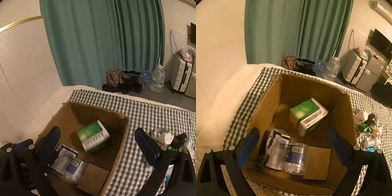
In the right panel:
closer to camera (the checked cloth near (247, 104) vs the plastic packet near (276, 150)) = the plastic packet
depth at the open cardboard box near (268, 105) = 9.1 inches
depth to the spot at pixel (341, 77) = 69.2 inches
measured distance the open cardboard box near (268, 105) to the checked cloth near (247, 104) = 5.9 inches
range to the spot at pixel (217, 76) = 11.7 inches
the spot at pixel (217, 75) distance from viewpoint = 11.4 inches
